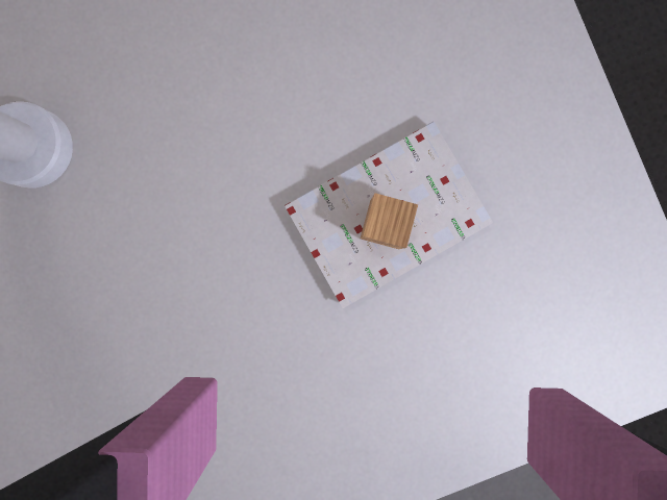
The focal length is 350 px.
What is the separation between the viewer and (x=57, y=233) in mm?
389

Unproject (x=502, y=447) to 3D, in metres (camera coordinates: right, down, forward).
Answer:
(0.184, 0.215, 0.381)

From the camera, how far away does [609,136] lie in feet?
1.282

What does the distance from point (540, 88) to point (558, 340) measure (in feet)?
0.922

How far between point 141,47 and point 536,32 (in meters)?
0.445

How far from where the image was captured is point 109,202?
0.390m

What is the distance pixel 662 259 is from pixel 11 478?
2.464 feet

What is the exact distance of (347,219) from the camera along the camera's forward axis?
0.371 meters

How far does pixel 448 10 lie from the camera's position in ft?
1.298

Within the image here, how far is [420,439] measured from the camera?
0.381 meters

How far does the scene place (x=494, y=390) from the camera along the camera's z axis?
1.255ft

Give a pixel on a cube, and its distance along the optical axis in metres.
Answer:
[389, 221], 0.329 metres

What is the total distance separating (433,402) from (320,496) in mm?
159

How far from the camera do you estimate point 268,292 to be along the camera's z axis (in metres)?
0.386

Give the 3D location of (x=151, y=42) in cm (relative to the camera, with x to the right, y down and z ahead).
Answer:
(-20.5, -23.4, 39.5)

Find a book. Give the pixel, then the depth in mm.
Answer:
(398, 176), 373 mm
